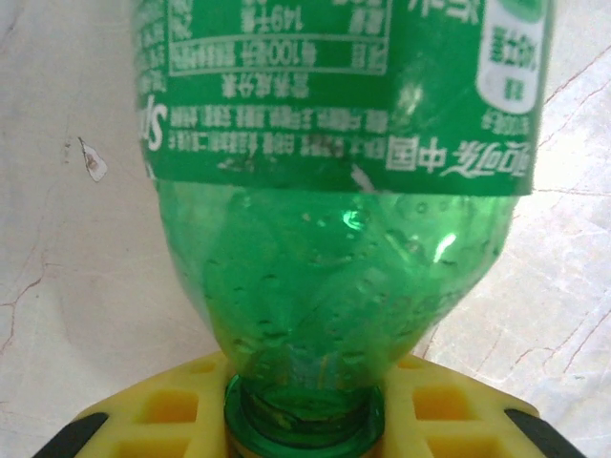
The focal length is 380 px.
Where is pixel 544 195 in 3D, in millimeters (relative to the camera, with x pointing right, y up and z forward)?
(62, 9, 93)

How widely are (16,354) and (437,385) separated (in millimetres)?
115

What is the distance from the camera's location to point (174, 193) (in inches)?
2.38

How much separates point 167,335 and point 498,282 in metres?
0.091

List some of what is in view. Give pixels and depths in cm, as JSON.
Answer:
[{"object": "green bottle", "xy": [344, 287], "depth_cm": 5.5}]

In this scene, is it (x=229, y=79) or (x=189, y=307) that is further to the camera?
(x=189, y=307)

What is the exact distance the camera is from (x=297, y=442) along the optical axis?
64 millimetres

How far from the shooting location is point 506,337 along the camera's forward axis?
10.0 centimetres

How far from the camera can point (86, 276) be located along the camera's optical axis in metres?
0.103

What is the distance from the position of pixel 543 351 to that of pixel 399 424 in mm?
66

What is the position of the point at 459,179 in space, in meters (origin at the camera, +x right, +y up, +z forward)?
(0.023, 0.007, 0.053)

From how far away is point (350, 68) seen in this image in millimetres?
48

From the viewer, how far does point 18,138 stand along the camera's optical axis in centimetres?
9.8

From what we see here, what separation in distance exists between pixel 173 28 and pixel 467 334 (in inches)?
3.84

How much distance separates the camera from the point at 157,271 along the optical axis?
0.334 ft

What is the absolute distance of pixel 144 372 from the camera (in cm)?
10.7
